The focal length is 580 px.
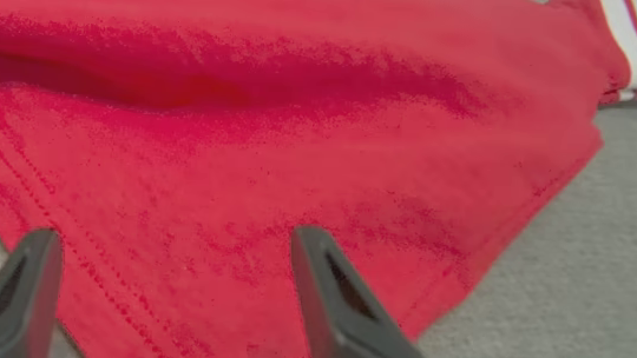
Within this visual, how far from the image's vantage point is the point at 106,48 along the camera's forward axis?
6.40 inches

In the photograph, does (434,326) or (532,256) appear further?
(532,256)

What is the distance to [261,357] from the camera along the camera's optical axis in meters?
0.13

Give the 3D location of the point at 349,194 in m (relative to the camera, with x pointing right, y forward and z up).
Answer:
(0.008, 0.168, -0.005)

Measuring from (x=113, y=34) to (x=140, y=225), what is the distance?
59 mm

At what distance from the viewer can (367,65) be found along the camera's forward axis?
0.19 metres

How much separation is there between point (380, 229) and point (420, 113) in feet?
0.16

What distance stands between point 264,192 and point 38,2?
0.09 meters

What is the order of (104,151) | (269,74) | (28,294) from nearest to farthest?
1. (28,294)
2. (104,151)
3. (269,74)

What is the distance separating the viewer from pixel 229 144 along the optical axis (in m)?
0.17

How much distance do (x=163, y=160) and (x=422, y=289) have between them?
0.261 ft

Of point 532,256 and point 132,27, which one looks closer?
point 132,27

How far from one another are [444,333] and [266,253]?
0.172ft

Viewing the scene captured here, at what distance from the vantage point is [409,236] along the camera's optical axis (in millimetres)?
170

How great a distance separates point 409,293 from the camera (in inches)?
6.23

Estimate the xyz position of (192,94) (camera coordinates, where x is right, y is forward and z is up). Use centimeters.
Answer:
(-3.9, 17.8, 2.6)

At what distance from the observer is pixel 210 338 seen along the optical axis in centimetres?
12.7

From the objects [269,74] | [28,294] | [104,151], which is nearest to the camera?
[28,294]

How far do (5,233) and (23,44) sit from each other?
5.9cm

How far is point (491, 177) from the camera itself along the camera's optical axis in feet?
0.62

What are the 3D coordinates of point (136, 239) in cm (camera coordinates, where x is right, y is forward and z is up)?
(-4.6, 14.0, -1.5)

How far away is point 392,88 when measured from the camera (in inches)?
7.70

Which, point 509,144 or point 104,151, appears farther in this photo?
point 509,144
